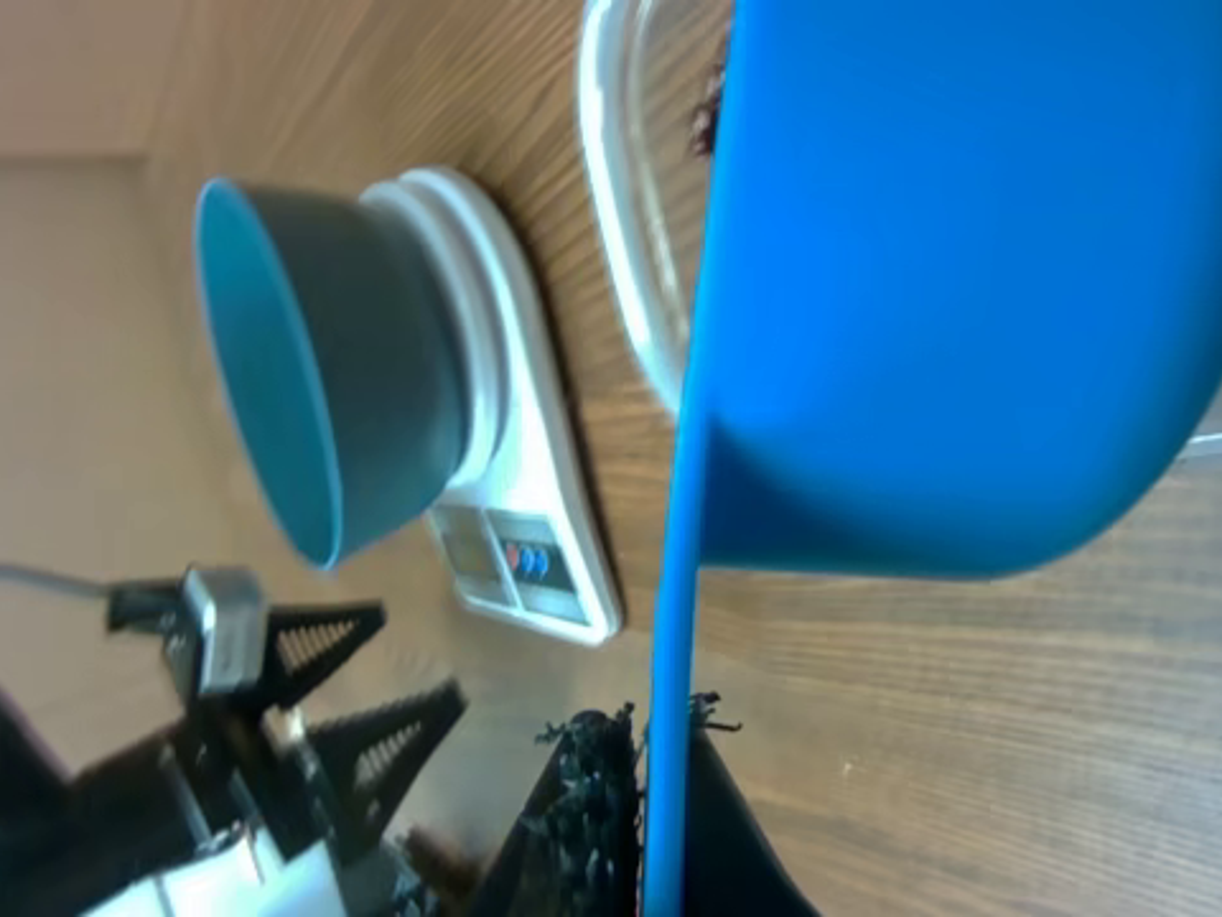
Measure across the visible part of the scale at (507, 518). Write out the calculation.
Real span ≈ 22.1 cm
Edge pixels: (422, 168), (540, 629)
Span in the image = sqrt((540 - 422)^2 + (629 - 168)^2) = 476 px
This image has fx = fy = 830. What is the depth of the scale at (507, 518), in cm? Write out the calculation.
Distance from the camera = focal length * real span / span in the image = 830 * 22.1 / 476 = 38.5 cm
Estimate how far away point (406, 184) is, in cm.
35.7
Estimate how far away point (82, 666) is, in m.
0.983
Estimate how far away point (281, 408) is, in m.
0.421
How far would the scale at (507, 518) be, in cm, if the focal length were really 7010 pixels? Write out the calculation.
Distance from the camera = focal length * real span / span in the image = 7010 * 22.1 / 476 = 325.5 cm
